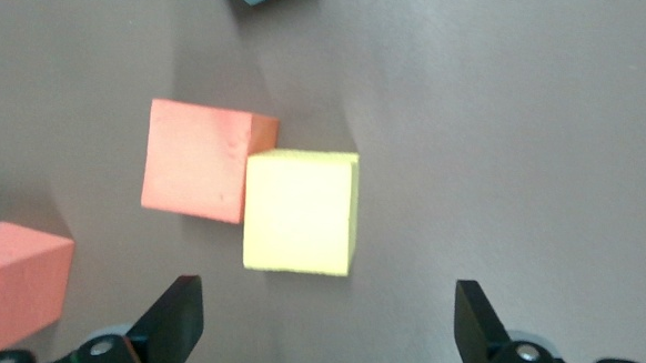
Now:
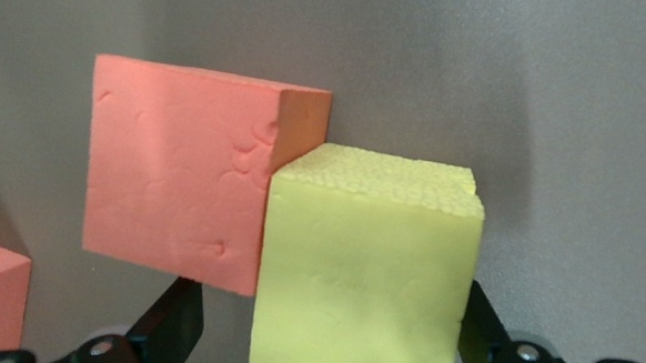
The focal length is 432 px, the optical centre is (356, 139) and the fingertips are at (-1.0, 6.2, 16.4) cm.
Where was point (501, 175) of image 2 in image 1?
[376, 156]
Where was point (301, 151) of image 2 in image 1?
[262, 150]
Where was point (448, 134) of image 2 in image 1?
[345, 137]
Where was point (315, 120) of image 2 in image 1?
[270, 133]
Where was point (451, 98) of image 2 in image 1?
[345, 118]
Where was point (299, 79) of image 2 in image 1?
[258, 112]
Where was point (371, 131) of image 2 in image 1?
[301, 139]
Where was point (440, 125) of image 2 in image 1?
[340, 133]
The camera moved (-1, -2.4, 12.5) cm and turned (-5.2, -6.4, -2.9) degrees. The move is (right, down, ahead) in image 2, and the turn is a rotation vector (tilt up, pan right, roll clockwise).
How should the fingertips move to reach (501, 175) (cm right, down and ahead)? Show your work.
Match in image 1: (376, 156)
Lens distortion: small
Corrected for the turn = (376, 156) rotated by (5.2, 6.4, 2.9) degrees = (425, 119)
Parallax in x = 425 - 501 = -76 px
Pixels from centre = 425 - 356 = 69 px
Depth = (focal length * move right - pixels from centre * move ahead) / parallax = (432 * (-1) - 69 * 12.5) / (-76) = (-432 - 862.5) / (-76) = -1294.5 / (-76) = 17.0 cm
Right of the camera = (x - centre x) * depth / focal length = (501 - 356) * 17.0 / 432 = 5.7 cm
Down from the camera = (y - centre y) * depth / focal length = (175 - 139) * 17.0 / 432 = 1.4 cm
From the fingertips = (right, down, depth) - fingertips = (5.7, 1.4, 17.0) - (-1.0, 6.2, 16.4) = (6.7, -4.8, 0.6) cm
Between the fingers? no
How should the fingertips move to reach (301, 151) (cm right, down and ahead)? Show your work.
Match in image 1: (262, 150)
Lens distortion: small
Corrected for the turn = (262, 150) rotated by (5.2, 6.4, 2.9) degrees = (312, 107)
Parallax in y = 107 - 151 = -44 px
Pixels from centre = 107 - 139 = -32 px
Depth = (focal length * move down - pixels from centre * move ahead) / parallax = (432 * (-2.4) - (-32) * 12.5) / (-44) = (-1036.8 - (-400)) / (-44) = -636.8 / (-44) = 14.5 cm
Right of the camera = (x - centre x) * depth / focal length = (301 - 356) * 14.5 / 432 = -1.8 cm
Down from the camera = (y - centre y) * depth / focal length = (151 - 139) * 14.5 / 432 = 0.4 cm
From the fingertips = (right, down, depth) - fingertips = (-1.8, 0.4, 14.5) - (-1.0, 6.2, 16.4) = (-0.8, -5.8, -1.9) cm
Between the fingers? no
